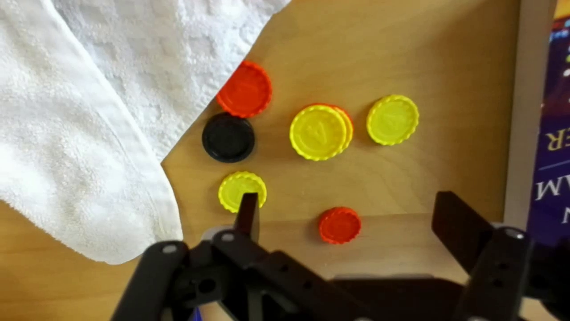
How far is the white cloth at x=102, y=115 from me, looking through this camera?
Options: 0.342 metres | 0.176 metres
0.176 metres
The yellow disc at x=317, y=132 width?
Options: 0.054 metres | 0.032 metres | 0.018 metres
0.032 metres
